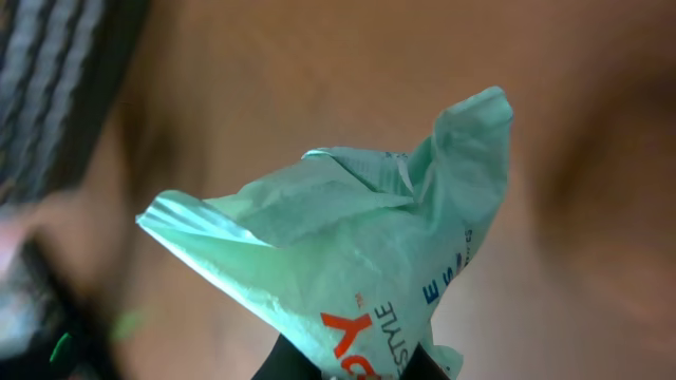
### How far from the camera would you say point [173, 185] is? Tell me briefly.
Point [173, 185] sits 34.8cm from the camera.

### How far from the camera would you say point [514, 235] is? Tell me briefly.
Point [514, 235] sits 19.7cm from the camera.

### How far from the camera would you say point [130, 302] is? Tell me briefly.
Point [130, 302] sits 38.1cm from the camera.

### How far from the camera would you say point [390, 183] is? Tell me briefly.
Point [390, 183] sits 9.2cm from the camera.

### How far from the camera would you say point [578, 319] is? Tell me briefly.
Point [578, 319] sits 18.2cm from the camera.

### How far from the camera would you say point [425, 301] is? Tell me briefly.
Point [425, 301] sits 7.4cm from the camera.

